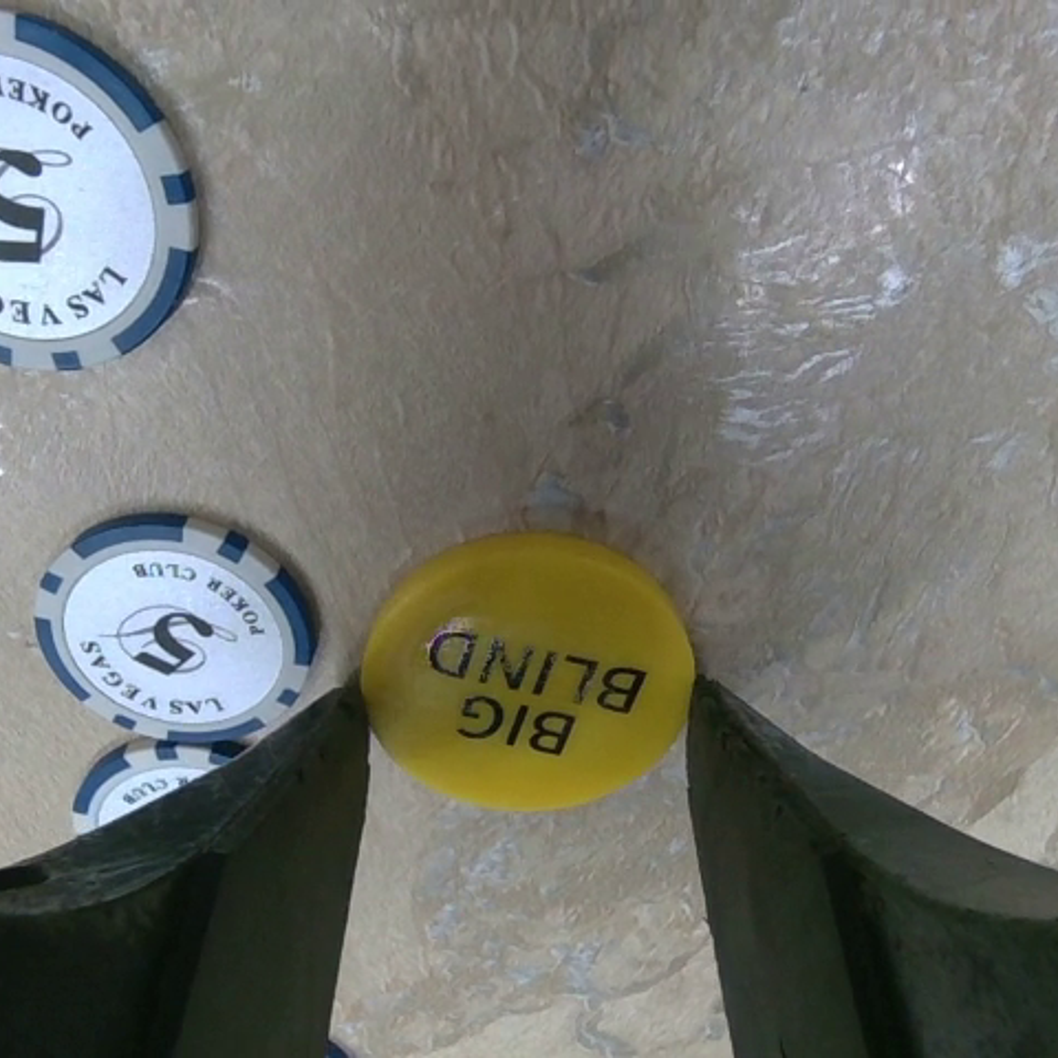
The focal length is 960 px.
The yellow disc seen at (527, 655) has a width of 0.049 m.
In this image, the depth of the blue-and-white chip seen at (7, 175) is roughly 0.107 m.
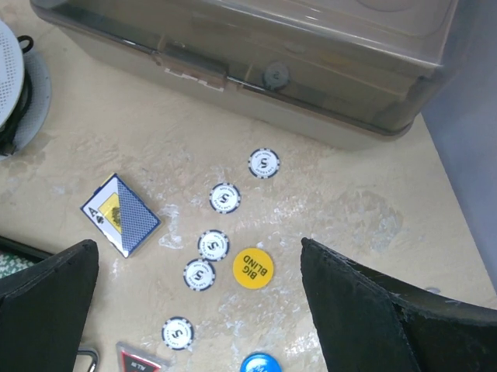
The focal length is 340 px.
In this image, the depth of the yellow disc seen at (252, 263) is roughly 0.420 m.
